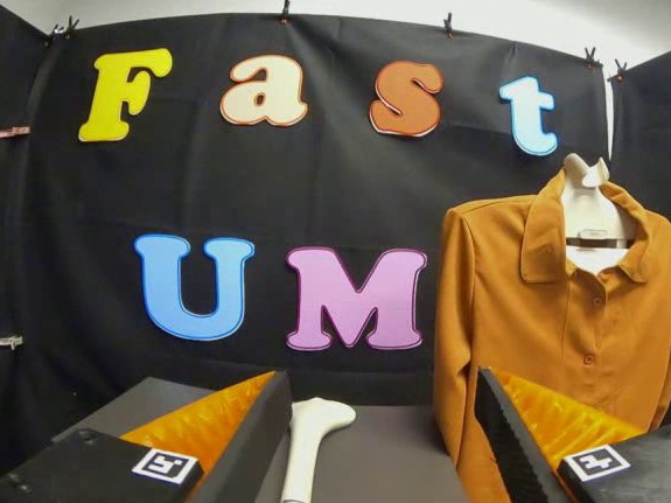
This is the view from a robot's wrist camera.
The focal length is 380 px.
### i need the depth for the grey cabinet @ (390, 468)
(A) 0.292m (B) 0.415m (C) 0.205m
(B) 0.415m

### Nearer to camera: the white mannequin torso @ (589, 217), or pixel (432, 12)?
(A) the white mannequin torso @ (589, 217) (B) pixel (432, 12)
(A) the white mannequin torso @ (589, 217)

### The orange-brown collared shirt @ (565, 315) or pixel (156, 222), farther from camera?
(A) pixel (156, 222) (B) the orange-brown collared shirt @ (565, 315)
(A) pixel (156, 222)

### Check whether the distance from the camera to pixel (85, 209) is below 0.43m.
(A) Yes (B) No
(B) No

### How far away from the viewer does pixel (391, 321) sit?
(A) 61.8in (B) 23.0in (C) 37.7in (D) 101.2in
(C) 37.7in

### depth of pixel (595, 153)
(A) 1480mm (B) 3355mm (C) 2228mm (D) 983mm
(D) 983mm

